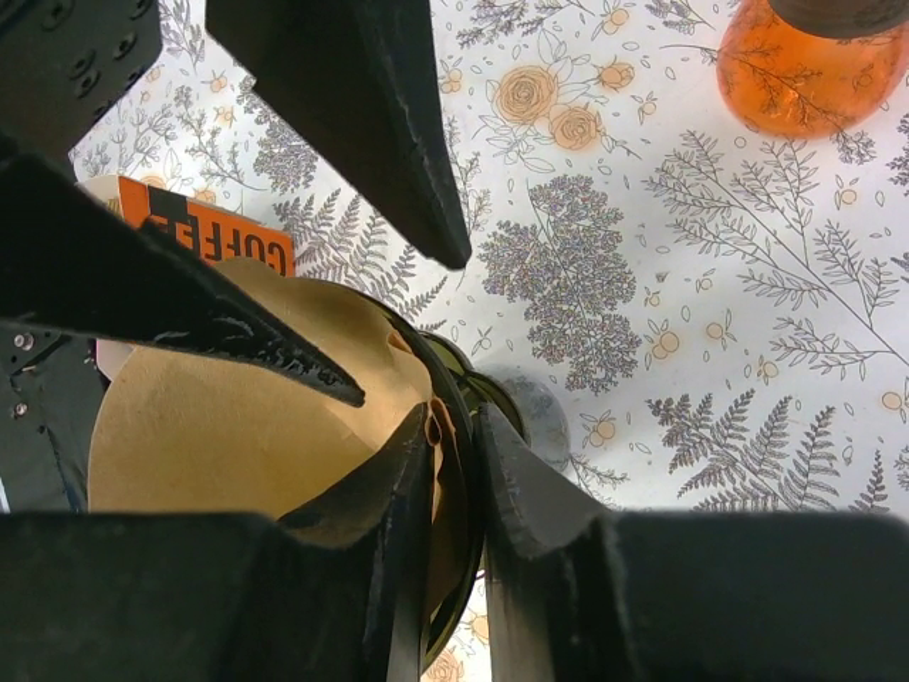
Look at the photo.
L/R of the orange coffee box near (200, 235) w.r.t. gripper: Left.
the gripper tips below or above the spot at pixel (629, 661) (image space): Above.
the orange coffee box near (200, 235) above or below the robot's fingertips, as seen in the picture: Above.
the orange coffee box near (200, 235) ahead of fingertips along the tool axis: 7 inches.
